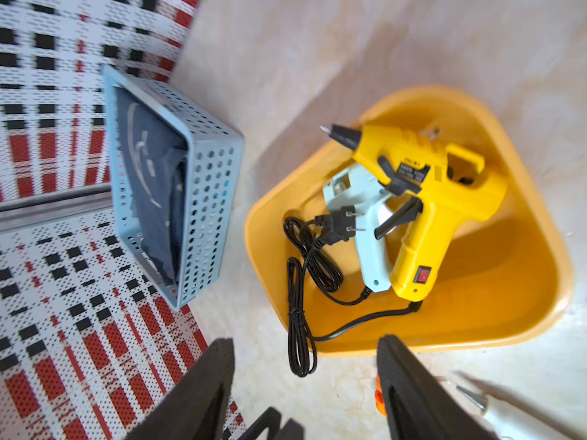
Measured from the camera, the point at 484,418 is 9.3 in away.
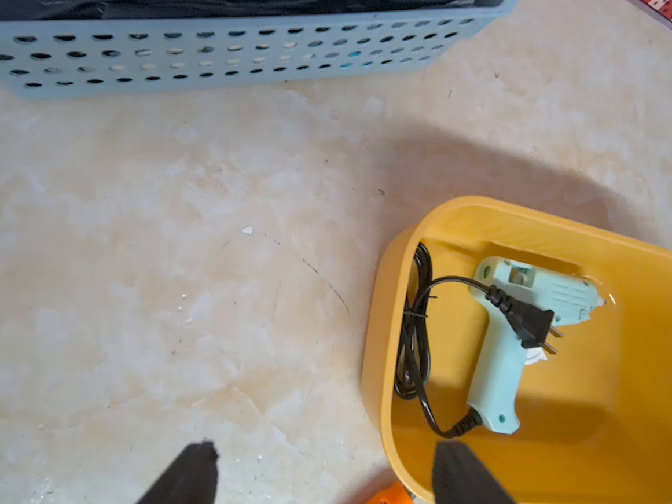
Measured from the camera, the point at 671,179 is 14.5 in away.
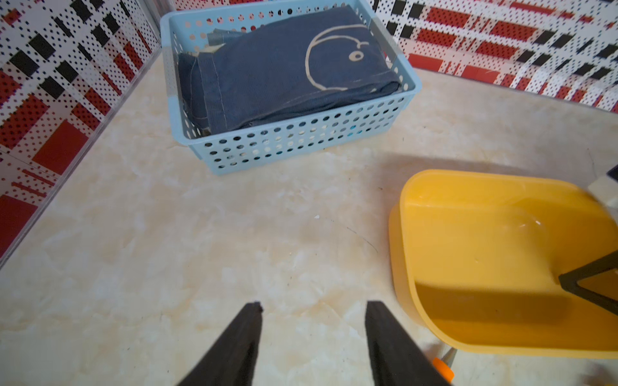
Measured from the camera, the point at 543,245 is 11.3 in away.
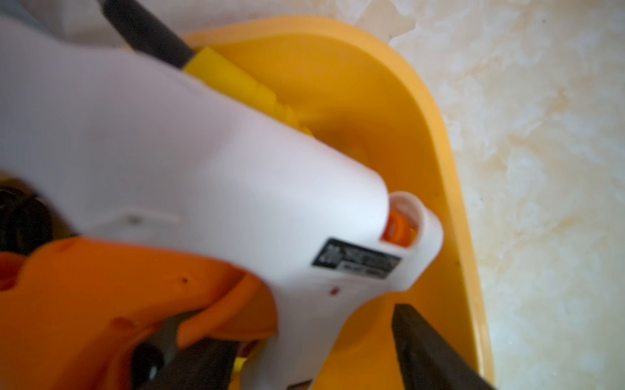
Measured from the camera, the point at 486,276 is 5.3 in away.
